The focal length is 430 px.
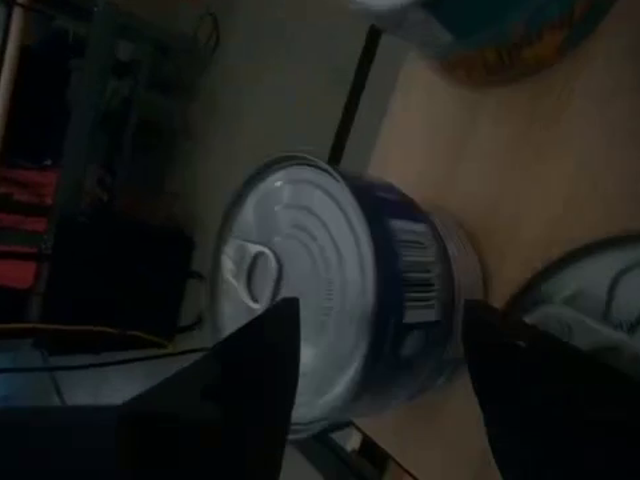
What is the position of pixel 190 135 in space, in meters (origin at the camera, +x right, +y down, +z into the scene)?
(-0.681, -0.552, 2.335)

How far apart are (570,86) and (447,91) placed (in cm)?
4.7

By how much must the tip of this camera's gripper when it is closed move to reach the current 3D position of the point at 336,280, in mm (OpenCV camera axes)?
(-14, -9, 7)

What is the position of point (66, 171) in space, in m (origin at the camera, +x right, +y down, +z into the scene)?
(-1.425, -0.386, 2.528)

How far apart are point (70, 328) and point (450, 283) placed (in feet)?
8.371

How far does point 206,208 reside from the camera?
212.9 centimetres

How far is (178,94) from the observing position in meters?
2.496

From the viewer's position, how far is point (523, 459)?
0.249ft

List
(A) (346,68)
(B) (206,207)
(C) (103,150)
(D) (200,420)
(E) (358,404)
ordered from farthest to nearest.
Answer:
(C) (103,150) > (B) (206,207) > (A) (346,68) > (E) (358,404) > (D) (200,420)

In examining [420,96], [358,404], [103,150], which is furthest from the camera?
[103,150]

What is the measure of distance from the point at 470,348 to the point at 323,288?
0.041 m

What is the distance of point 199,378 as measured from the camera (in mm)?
66

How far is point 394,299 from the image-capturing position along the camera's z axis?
4.31 inches

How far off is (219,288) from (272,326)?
2.94 inches

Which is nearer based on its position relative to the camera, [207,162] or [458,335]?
[458,335]

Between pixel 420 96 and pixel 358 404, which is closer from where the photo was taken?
pixel 358 404

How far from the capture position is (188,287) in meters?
2.184

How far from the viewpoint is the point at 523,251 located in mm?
142

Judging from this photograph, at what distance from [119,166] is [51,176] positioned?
0.347 m

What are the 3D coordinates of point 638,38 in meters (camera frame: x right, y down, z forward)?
(0.097, -0.062, 0.124)

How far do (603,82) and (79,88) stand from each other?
289.1cm

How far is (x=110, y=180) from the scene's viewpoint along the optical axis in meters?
2.646

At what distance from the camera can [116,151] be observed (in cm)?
264.7

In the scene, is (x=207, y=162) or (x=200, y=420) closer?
(x=200, y=420)

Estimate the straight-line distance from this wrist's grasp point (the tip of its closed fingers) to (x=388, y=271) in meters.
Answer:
0.012

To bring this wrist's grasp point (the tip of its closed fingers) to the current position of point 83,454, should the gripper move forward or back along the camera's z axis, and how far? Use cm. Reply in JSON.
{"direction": "back", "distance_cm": 7.1}

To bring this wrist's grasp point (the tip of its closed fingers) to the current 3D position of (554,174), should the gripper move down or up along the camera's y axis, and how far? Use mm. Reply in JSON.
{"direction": "up", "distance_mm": 42}
